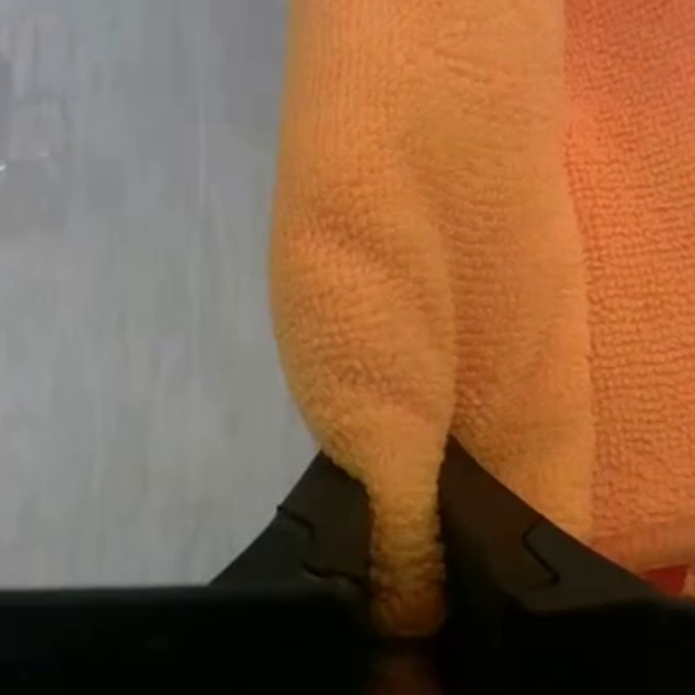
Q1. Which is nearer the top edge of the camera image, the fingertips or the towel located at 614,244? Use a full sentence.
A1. The towel located at 614,244 is closer to the top edge than the fingertips.

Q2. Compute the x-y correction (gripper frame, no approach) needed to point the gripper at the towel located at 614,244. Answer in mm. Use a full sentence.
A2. In the gripper's own frame, pointing the fingers straight at the towel located at 614,244 calls for a shift of 39 mm to the right and 34 mm up.

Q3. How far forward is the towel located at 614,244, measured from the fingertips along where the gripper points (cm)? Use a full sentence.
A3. The axial distance from the jaws to the towel located at 614,244 is 1.6 cm.

